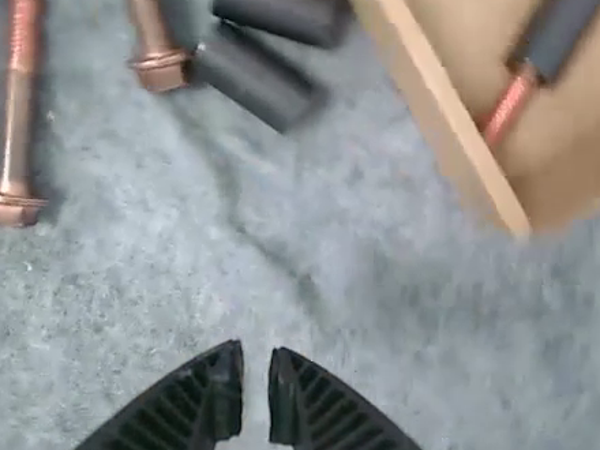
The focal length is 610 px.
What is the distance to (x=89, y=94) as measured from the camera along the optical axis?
7.67 inches

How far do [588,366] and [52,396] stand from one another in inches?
7.38

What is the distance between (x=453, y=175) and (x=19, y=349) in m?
0.153

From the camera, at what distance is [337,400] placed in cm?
11.0

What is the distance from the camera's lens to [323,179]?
0.202m

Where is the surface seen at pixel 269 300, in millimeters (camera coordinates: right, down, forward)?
(-10, 25, 205)

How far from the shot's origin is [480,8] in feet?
0.664

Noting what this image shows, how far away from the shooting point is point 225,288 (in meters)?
0.204

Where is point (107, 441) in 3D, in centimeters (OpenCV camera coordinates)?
(-3.0, 3.4, 9.5)

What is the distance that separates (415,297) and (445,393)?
38 millimetres

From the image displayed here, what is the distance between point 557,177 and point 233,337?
11.7 cm

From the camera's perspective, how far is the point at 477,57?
20.5 cm

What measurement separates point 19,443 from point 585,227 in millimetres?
206

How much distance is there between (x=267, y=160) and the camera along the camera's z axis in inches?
7.88

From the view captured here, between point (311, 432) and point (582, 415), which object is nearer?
point (311, 432)

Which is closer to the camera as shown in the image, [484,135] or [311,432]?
[311,432]

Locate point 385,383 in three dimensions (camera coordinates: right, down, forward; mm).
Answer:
(30, 56, 213)

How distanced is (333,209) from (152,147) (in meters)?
0.061

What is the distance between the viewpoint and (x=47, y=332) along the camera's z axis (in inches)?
7.95

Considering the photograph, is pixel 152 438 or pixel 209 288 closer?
pixel 152 438

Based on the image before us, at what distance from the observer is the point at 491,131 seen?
7.93 inches
